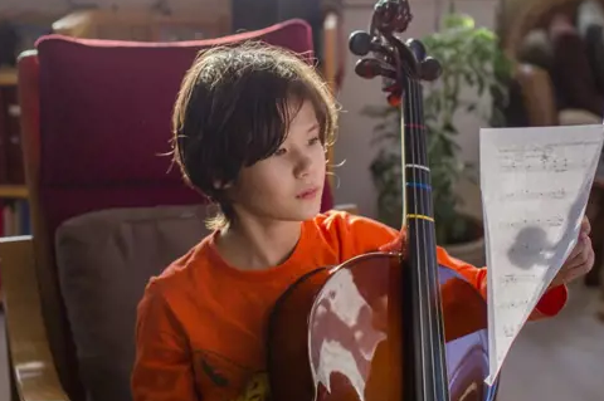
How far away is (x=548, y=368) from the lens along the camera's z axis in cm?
262

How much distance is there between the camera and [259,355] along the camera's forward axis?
1199mm

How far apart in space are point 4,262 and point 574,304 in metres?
1.89

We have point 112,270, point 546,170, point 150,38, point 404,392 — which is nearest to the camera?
point 546,170

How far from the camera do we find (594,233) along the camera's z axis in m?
2.92

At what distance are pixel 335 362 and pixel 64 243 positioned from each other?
23.3 inches

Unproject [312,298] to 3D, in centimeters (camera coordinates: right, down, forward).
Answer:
(1, 11, 114)

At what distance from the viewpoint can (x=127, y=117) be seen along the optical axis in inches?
63.3

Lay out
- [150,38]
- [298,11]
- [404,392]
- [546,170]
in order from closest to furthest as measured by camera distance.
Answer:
1. [546,170]
2. [404,392]
3. [298,11]
4. [150,38]

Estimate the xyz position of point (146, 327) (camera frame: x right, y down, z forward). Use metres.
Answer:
(-0.18, 0.15, 1.18)

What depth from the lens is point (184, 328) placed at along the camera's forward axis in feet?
3.87

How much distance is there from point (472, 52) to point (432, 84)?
0.99ft

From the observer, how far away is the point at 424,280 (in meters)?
1.14

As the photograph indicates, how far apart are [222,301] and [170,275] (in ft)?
0.22

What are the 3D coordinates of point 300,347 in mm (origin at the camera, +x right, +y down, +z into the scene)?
(-2, 163, 1139)

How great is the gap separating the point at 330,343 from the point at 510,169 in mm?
317

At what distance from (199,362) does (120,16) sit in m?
1.97

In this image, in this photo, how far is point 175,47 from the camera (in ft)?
5.37

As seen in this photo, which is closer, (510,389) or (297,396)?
(297,396)

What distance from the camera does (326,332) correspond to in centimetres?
113

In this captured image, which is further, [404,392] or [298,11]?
[298,11]

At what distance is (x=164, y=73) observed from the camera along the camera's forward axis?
1619mm

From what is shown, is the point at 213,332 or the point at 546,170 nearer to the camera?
the point at 546,170
